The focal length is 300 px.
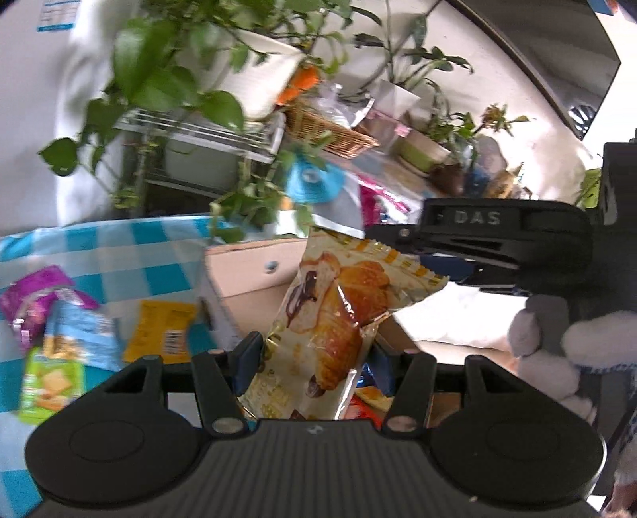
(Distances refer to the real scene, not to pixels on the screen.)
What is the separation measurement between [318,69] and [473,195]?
60.4 cm

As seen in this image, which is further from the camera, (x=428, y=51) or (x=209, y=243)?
(x=428, y=51)

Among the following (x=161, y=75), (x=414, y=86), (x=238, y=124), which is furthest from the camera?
(x=414, y=86)

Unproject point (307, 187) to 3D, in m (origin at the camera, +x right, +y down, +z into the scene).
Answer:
(-0.014, -0.140, 0.506)

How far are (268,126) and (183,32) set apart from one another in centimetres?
20.5

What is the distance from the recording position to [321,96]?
0.482 meters

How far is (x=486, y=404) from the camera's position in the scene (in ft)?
0.199

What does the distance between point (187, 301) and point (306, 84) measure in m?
0.399

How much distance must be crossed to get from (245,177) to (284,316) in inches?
11.15

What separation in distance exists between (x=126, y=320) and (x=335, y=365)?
0.875ft

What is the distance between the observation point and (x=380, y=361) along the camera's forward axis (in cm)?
11.2

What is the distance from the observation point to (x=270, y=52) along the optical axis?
0.306 m

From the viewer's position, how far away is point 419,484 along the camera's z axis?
41 mm

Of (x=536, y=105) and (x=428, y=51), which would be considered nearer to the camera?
(x=428, y=51)

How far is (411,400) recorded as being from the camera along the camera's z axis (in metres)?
0.069

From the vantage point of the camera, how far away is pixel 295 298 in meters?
0.140

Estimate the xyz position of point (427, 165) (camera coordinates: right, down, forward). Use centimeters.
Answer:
(30.8, -28.2, 74.1)

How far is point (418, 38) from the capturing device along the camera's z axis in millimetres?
583

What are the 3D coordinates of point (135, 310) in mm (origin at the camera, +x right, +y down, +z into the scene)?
(-204, 48, 289)

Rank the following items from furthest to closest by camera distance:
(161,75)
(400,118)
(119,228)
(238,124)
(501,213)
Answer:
(400,118) > (119,228) > (238,124) > (161,75) > (501,213)

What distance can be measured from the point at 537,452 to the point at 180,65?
40.9 cm

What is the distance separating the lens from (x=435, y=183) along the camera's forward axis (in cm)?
74.8

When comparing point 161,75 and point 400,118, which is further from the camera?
point 400,118
